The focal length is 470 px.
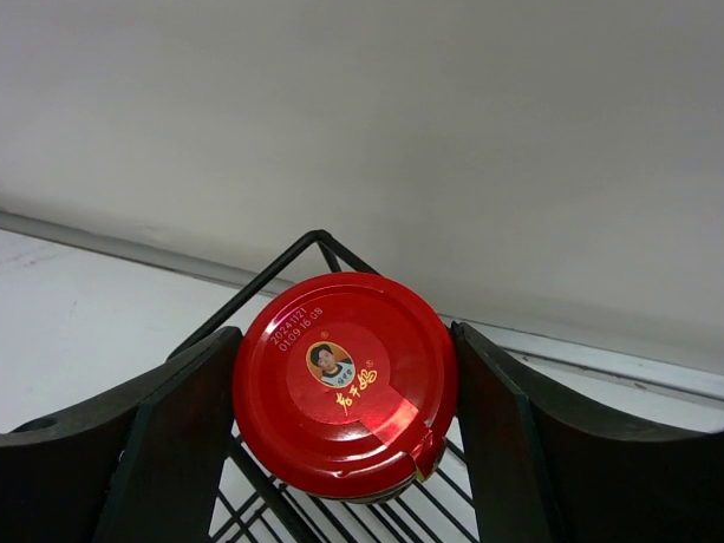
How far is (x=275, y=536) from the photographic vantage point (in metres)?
0.365

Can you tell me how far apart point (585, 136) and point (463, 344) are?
0.495ft

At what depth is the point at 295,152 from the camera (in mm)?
305

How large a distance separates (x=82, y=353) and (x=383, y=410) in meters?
0.465

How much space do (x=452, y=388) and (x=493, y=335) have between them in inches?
12.37

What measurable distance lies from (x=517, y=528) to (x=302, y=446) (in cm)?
5.8

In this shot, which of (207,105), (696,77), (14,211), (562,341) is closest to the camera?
(696,77)

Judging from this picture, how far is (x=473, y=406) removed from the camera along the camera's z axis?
0.114m

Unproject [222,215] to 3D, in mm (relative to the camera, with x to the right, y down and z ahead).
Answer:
(-123, -49, 412)

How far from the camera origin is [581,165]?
0.238 meters

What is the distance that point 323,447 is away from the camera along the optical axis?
11.9 centimetres

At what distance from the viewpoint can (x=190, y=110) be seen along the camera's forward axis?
30.0 cm

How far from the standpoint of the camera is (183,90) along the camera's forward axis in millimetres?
286

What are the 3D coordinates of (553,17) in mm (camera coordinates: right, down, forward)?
(74, -99, 179)

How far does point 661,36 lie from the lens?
0.566ft

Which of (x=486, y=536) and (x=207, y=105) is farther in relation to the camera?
(x=207, y=105)

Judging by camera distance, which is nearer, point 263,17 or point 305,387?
point 305,387

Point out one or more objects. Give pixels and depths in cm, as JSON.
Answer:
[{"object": "jar", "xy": [344, 384], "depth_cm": 12.7}]
